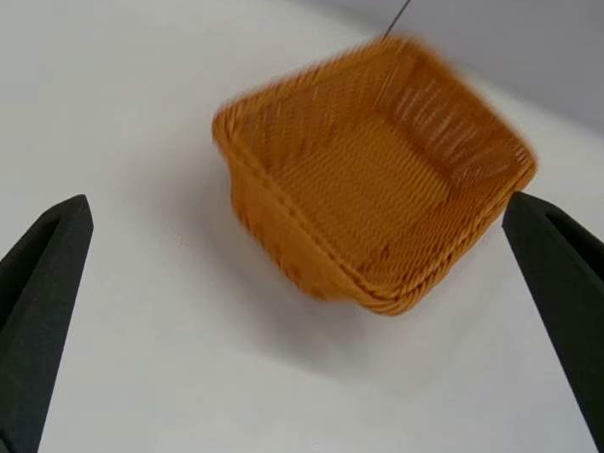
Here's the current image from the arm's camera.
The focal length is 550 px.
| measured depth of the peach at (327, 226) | not in the image |
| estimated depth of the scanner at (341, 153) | not visible |
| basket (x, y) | (372, 177) |
